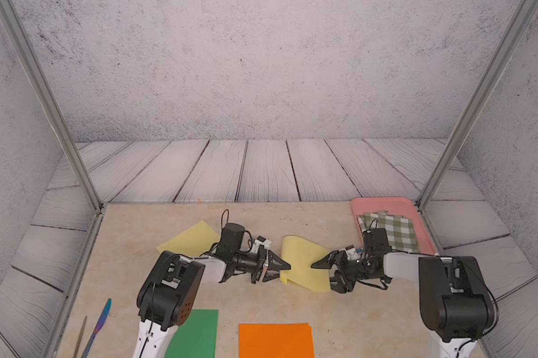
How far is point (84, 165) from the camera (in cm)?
113.9
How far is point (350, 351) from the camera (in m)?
0.893
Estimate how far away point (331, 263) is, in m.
0.941
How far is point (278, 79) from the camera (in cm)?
93.7
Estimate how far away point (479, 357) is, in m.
0.881
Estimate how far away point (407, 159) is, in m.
1.138
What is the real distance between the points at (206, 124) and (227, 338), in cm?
62.5
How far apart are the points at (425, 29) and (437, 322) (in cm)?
71.4
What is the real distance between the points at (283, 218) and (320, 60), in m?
0.505
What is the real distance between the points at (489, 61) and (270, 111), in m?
0.575
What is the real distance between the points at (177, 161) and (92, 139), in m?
0.266
